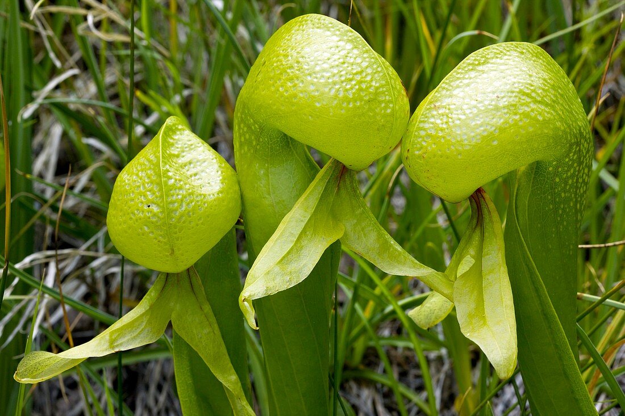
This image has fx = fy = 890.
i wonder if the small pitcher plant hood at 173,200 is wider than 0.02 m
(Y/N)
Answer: Y
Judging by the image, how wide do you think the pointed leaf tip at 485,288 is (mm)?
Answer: 19
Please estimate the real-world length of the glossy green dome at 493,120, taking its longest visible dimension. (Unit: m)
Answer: 0.060
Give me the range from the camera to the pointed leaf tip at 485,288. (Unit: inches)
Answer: 11.8
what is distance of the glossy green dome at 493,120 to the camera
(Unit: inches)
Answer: 11.1
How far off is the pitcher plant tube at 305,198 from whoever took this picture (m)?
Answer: 0.304
